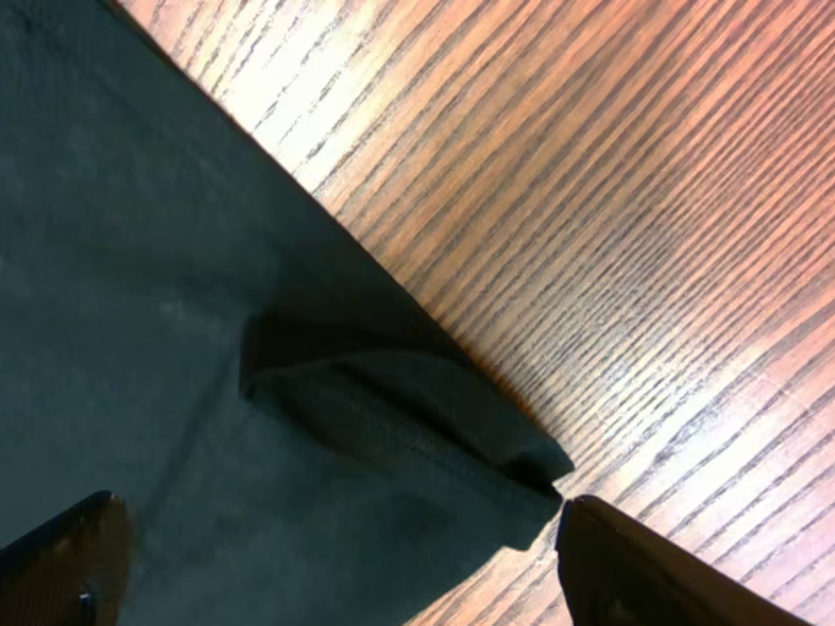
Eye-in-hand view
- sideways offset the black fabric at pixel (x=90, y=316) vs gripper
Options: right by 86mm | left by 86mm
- left by 86mm
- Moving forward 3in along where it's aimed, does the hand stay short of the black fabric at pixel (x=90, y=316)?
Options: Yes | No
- Yes
